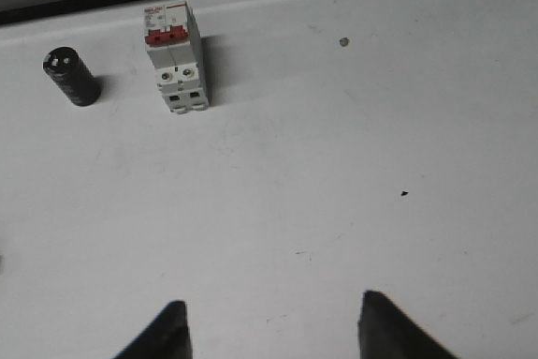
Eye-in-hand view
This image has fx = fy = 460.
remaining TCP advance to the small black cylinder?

301 millimetres

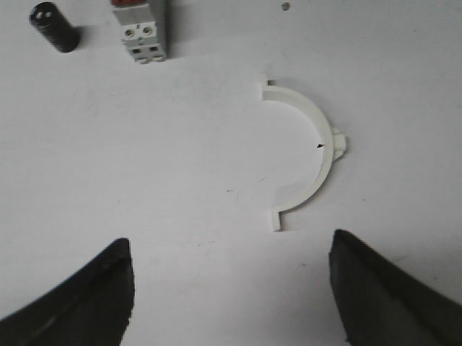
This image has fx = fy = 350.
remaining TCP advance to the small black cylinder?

282 millimetres

